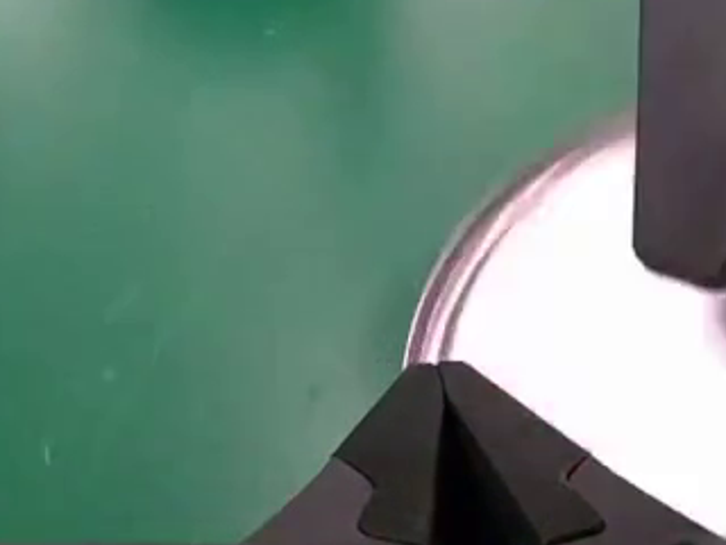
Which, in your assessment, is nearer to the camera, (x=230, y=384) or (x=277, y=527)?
(x=277, y=527)

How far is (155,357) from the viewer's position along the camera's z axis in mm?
128

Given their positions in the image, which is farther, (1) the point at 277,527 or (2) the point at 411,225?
(2) the point at 411,225

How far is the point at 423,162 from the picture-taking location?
0.161 meters

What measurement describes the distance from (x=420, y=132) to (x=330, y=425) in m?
0.073

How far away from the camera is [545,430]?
79 millimetres

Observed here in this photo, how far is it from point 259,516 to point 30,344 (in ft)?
0.167

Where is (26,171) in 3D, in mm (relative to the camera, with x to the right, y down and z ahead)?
(-69, -21, 152)

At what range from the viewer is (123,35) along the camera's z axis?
0.179 meters

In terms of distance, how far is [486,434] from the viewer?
0.078 m

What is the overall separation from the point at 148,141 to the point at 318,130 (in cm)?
3.7

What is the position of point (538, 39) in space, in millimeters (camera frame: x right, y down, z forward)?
(45, -60, 188)

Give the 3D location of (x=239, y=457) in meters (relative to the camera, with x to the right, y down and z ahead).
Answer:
(-0.020, 0.030, 0.118)

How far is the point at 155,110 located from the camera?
0.165 meters

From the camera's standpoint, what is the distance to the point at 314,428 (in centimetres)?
12.3

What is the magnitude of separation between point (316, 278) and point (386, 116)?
0.048 m

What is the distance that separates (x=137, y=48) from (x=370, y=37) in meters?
0.057

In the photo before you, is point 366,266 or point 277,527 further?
point 366,266

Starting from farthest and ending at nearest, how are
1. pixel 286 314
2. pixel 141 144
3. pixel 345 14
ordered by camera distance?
pixel 345 14 → pixel 141 144 → pixel 286 314

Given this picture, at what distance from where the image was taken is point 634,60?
186mm

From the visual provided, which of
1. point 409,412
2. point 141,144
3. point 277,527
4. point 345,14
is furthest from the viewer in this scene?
point 345,14

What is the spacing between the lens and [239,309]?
0.446 feet

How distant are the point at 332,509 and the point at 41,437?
0.073 meters
